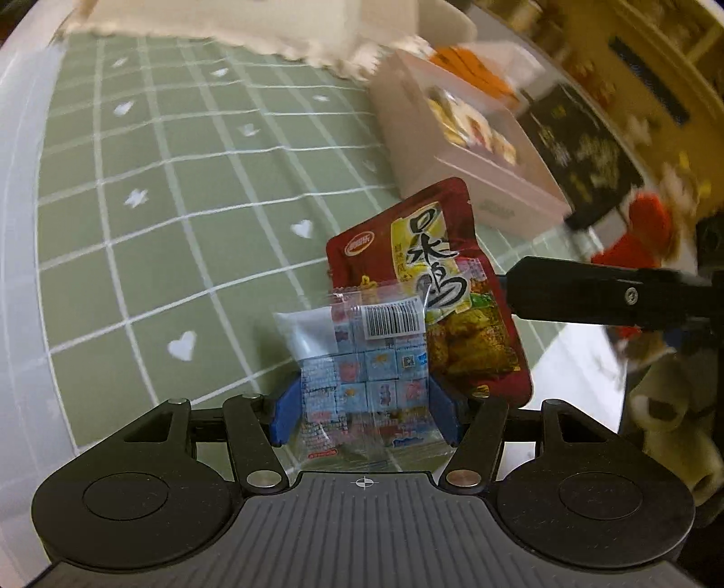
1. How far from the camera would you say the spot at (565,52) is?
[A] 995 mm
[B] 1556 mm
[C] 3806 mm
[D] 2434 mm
[A] 995 mm
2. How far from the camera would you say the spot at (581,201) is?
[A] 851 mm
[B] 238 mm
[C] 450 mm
[C] 450 mm
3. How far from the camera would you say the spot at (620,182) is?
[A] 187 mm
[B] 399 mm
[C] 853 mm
[B] 399 mm
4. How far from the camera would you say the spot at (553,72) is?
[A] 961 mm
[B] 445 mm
[A] 961 mm
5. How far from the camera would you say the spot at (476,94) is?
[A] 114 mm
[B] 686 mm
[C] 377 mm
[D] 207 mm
[C] 377 mm
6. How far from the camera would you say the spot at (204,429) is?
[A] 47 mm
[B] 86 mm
[B] 86 mm
